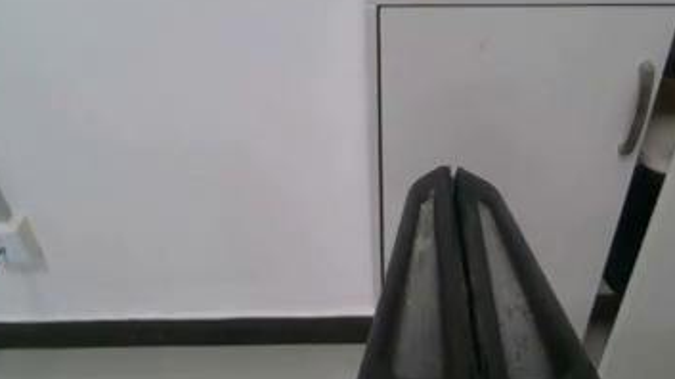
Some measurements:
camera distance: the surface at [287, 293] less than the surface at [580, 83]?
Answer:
no
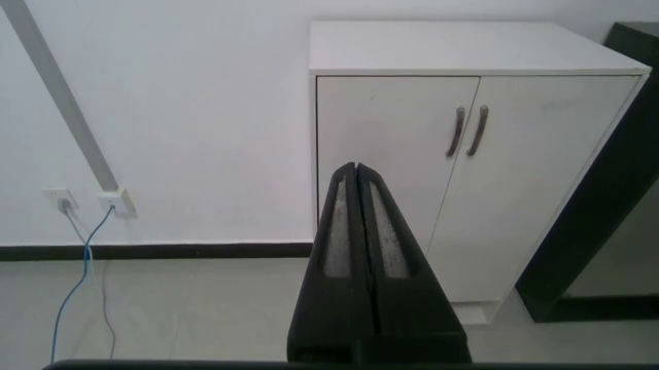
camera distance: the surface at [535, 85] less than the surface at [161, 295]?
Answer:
yes
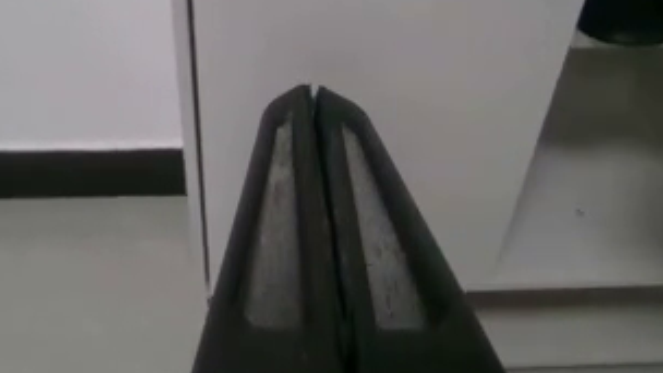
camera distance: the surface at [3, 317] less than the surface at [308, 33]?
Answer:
no
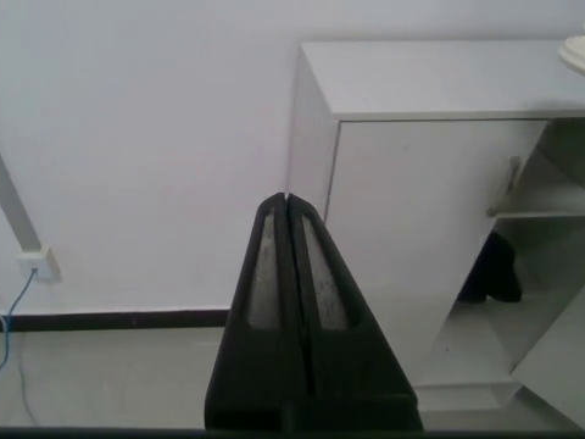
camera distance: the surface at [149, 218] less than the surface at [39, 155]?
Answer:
no
